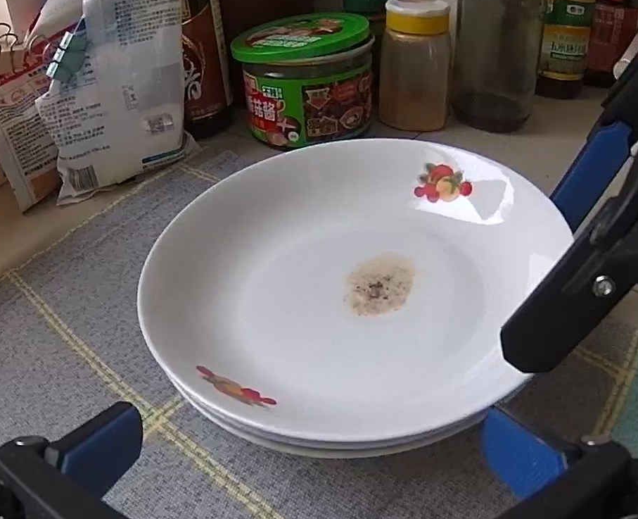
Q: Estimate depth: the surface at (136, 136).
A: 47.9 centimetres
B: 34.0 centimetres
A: B
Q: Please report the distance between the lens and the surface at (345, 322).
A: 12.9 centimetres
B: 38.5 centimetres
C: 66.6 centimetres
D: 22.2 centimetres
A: D
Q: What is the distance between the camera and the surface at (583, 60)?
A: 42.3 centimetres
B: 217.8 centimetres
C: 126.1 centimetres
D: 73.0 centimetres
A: A
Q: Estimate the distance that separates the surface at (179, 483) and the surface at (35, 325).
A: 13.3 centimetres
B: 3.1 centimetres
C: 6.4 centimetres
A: A
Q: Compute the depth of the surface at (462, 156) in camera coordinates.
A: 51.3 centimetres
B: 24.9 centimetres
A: B
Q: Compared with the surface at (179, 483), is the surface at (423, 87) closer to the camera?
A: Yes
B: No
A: B
